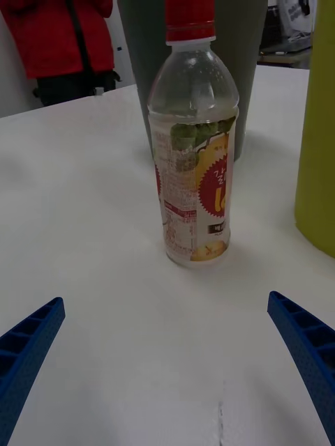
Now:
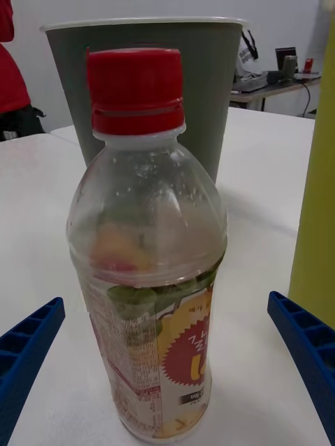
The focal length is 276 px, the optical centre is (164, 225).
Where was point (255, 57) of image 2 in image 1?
[307, 13]
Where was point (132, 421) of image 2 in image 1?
[177, 249]
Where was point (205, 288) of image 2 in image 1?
[223, 133]
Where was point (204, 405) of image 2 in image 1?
[224, 244]
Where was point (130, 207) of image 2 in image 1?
[184, 80]
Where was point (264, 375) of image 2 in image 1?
[270, 242]
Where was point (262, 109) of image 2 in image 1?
hidden
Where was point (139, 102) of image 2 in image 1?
[191, 20]
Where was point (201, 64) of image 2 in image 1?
[234, 11]
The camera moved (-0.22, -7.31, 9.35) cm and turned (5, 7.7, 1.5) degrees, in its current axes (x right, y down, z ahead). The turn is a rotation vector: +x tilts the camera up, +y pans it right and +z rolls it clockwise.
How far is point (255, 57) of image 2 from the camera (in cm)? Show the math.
In image 1: (307, 13)
Lens distortion: too large to triangulate
Depth: about 240.7 cm
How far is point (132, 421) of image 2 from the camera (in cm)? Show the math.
In image 1: (177, 249)
Lens distortion: too large to triangulate
Depth: about 16.3 cm
